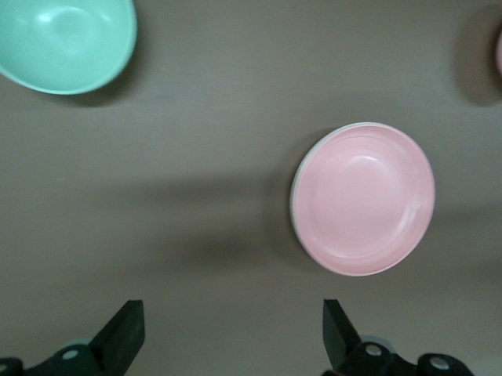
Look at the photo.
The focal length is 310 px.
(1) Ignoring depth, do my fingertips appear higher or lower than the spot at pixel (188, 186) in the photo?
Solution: lower
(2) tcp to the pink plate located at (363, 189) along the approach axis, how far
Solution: 24.9 cm
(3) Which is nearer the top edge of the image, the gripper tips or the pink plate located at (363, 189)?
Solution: the pink plate located at (363, 189)
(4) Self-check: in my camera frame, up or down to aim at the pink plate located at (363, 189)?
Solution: up
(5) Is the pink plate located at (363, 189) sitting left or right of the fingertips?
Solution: right
